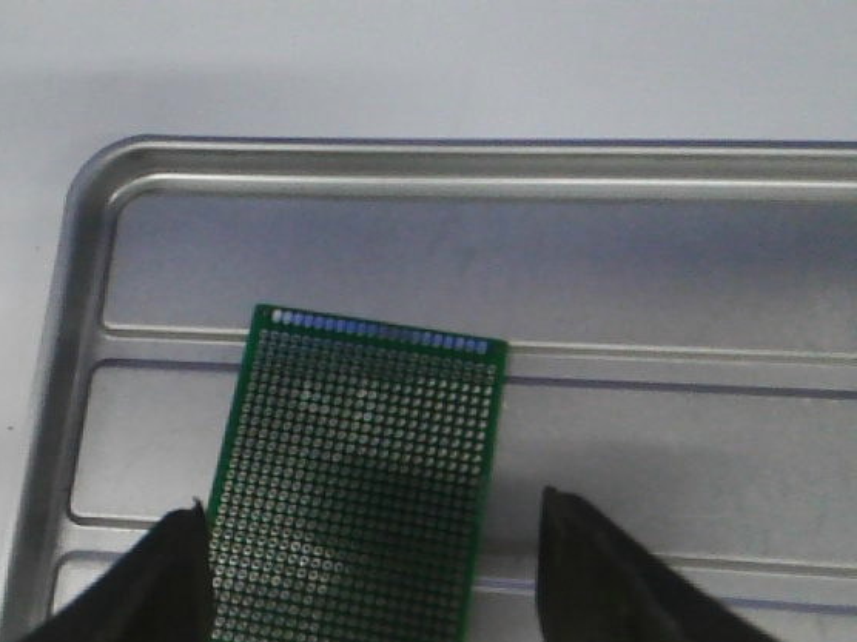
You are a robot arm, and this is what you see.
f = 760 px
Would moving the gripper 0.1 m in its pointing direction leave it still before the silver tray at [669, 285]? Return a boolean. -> false
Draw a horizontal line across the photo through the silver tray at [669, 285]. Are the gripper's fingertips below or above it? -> below
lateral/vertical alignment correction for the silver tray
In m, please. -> right by 0.068, then up by 0.023
